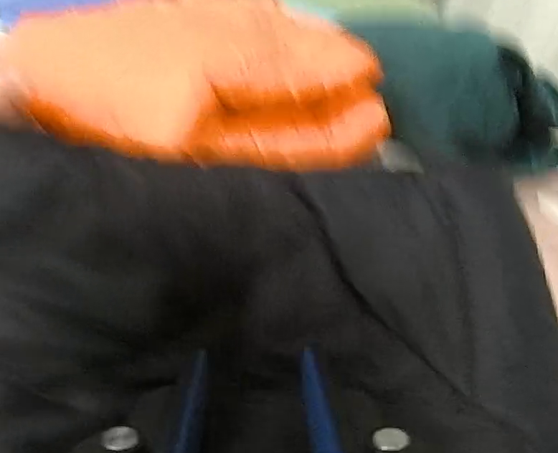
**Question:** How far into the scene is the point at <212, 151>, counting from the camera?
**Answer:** 0.269 m

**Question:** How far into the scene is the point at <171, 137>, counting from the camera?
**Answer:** 0.241 m

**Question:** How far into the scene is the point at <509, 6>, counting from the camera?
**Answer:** 0.851 m

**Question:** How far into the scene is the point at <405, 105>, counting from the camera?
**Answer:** 0.353 m

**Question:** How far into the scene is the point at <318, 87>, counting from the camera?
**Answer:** 0.314 m

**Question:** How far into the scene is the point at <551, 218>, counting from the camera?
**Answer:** 0.371 m

